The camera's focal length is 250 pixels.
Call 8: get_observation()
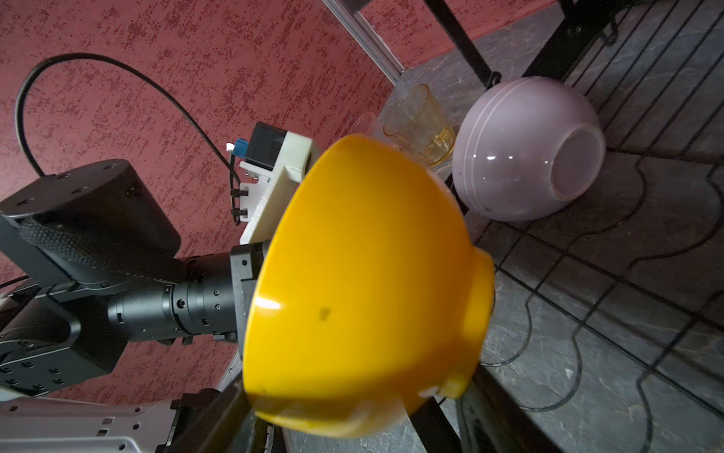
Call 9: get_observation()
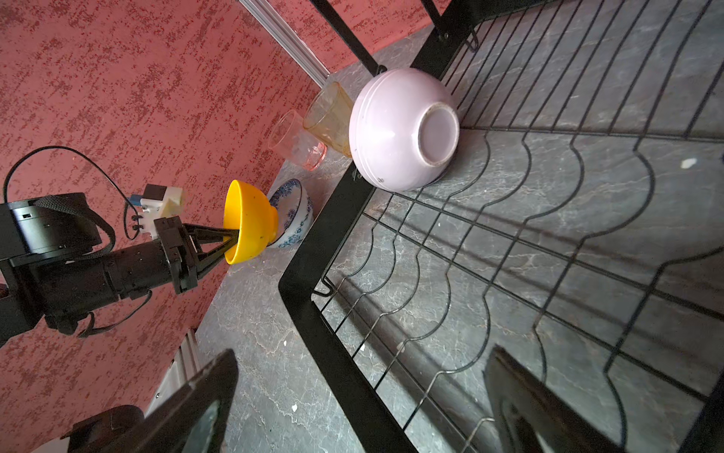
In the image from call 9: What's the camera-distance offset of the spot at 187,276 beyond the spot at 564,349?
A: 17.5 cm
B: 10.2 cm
A: 17.5 cm
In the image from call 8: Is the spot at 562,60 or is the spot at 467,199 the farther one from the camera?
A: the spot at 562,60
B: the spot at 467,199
A: the spot at 562,60
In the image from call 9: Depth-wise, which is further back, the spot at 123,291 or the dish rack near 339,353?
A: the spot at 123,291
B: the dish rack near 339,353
A: the spot at 123,291
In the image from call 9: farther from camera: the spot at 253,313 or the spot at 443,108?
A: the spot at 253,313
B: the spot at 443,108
A: the spot at 253,313
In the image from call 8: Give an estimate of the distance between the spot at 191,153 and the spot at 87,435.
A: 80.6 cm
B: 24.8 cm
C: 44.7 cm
C: 44.7 cm
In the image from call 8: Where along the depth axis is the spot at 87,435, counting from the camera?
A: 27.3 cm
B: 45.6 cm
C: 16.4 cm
A: 27.3 cm
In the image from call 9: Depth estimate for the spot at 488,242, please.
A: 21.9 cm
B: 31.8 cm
A: 21.9 cm
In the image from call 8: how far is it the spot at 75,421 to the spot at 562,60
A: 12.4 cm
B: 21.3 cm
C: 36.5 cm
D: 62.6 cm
D: 62.6 cm
